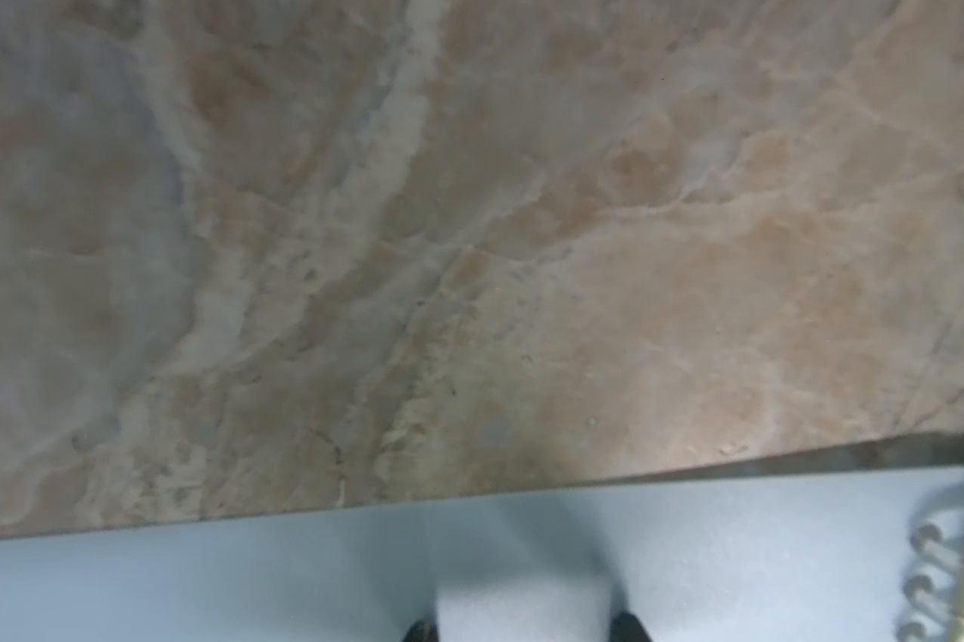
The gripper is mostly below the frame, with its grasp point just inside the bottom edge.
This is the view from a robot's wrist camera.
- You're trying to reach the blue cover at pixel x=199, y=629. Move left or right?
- left
